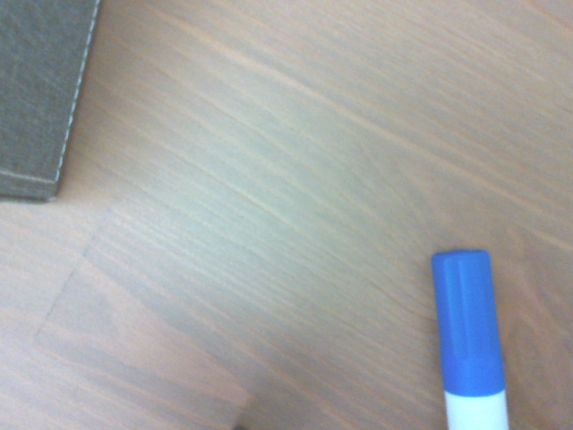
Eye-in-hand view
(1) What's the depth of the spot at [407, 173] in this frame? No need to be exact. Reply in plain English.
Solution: The spot at [407, 173] sits 6 inches from the camera.
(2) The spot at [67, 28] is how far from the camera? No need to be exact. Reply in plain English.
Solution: The image puts the spot at [67, 28] at a depth of 5 inches.
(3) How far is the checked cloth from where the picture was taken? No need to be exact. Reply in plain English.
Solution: There isn't a checked cloth in this view.
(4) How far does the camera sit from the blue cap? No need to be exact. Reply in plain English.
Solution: The blue cap lies at roughly 5 inches from the camera.
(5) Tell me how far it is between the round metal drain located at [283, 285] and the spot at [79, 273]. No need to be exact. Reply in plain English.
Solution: I can't tell, because I don't see any round metal drain.
